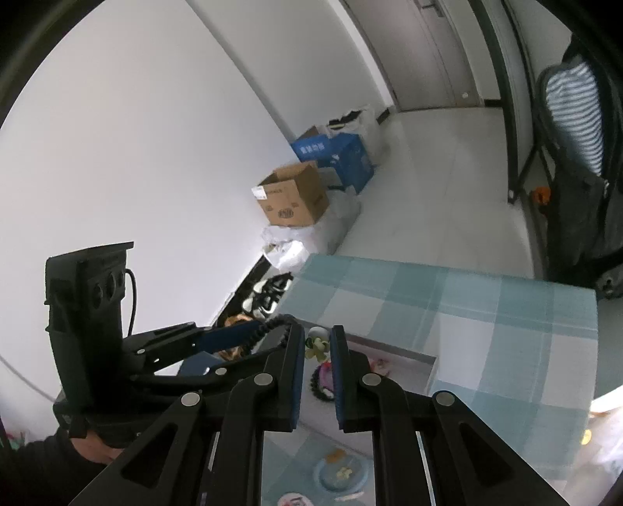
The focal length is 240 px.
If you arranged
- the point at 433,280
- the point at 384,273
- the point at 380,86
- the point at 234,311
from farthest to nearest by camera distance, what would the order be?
the point at 380,86 → the point at 234,311 → the point at 384,273 → the point at 433,280

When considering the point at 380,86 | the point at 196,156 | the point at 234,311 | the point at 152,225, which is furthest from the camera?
the point at 380,86

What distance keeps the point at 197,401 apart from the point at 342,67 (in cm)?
209.3

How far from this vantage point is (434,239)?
82.9 cm

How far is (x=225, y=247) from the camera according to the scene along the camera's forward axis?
1026mm

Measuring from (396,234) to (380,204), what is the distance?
0.237 meters

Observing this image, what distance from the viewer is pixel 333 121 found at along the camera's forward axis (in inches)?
49.21

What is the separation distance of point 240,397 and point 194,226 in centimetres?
99.5

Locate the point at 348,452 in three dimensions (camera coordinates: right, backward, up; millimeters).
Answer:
(31, -188, -183)

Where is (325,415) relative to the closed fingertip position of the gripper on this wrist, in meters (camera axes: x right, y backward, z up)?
(0.007, -0.097, -0.121)

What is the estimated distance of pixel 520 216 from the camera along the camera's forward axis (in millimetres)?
670

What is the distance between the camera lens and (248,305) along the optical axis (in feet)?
3.307

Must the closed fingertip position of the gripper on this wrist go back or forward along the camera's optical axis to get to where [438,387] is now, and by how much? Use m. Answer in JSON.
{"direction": "forward", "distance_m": 0.065}

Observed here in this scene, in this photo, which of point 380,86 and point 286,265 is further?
point 380,86

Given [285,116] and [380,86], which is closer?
[285,116]

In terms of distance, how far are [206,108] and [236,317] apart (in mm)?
932

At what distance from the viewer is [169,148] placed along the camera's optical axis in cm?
74.0

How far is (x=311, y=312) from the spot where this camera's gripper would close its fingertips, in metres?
0.205

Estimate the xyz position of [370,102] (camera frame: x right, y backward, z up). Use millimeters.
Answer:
(458, -1688, 1462)

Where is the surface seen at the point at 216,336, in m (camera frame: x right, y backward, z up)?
(-0.080, -0.174, -0.053)

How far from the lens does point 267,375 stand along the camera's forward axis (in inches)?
3.06

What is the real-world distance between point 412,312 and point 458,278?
74 mm

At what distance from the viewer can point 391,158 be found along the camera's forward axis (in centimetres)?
135.8

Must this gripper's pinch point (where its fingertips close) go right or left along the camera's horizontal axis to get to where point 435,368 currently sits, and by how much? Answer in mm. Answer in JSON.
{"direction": "right", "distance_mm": 90}

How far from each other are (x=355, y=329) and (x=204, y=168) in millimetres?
934

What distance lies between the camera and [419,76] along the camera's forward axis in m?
1.476
